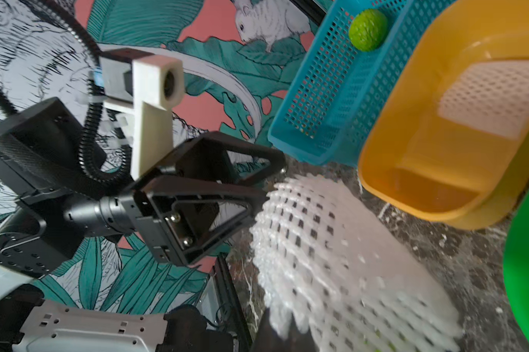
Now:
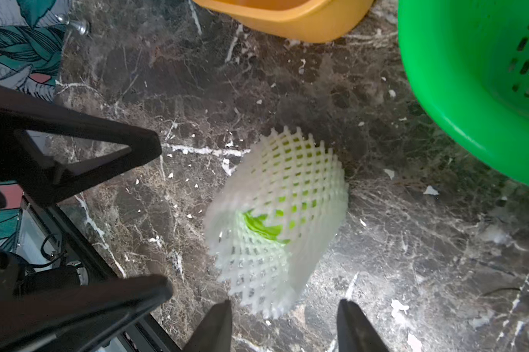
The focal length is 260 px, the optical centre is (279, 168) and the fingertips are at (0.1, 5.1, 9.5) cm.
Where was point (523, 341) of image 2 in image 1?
out of view
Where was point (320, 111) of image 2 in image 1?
[457, 284]
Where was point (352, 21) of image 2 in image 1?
[490, 222]
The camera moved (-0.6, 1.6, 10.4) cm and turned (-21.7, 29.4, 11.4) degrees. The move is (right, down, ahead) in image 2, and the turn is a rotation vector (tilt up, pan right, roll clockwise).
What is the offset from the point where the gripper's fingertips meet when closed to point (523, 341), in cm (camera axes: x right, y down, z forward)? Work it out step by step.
In image 1: out of view, so can't triangulate
Depth ≈ 14.9 cm
Right of the camera ≈ 14.1 cm
Down from the camera ≈ 9.3 cm
Offset = (right, down, depth) - fingertips = (14.1, 9.3, 14.9) - (0.1, 5.1, 9.5) = (14.0, 4.2, 5.4) cm
Would the fingertips close on that exact spot? no
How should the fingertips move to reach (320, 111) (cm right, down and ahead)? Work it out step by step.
In image 1: (457, 284)
Lens distortion: small, but non-square pixels can throw off triangulation
Depth ≈ 21.7 cm
Right of the camera ≈ 3.5 cm
Down from the camera ≈ -4.5 cm
Offset = (right, down, depth) - fingertips = (3.5, -4.5, 21.7) - (0.1, 5.1, 9.5) = (3.4, -9.6, 12.2) cm
Would the fingertips close on that exact spot? no
